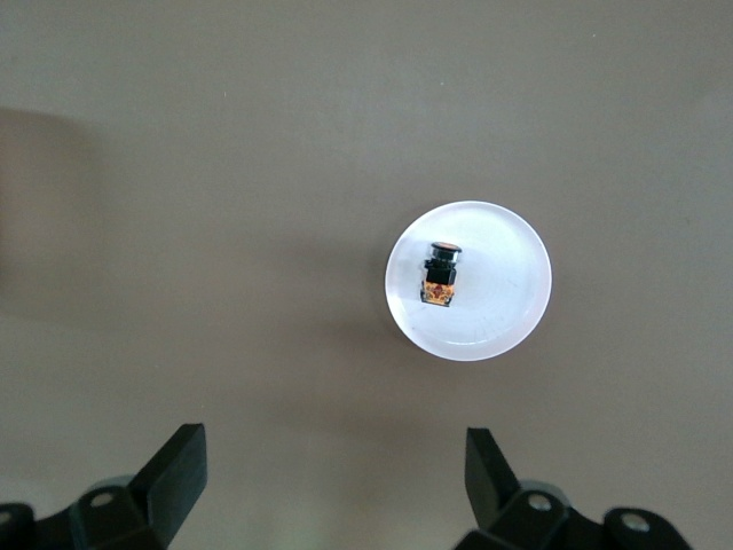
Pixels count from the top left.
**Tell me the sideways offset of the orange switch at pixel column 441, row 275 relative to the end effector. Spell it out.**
ninety-three millimetres to the right

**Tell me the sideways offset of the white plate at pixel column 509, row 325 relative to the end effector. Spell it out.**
one hundred seventy-seven millimetres to the right

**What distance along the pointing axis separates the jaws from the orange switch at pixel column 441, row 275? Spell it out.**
three hundred thirty-one millimetres

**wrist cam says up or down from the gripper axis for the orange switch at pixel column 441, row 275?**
up

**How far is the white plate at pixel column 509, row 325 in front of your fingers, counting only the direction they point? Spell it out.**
three hundred fifty millimetres

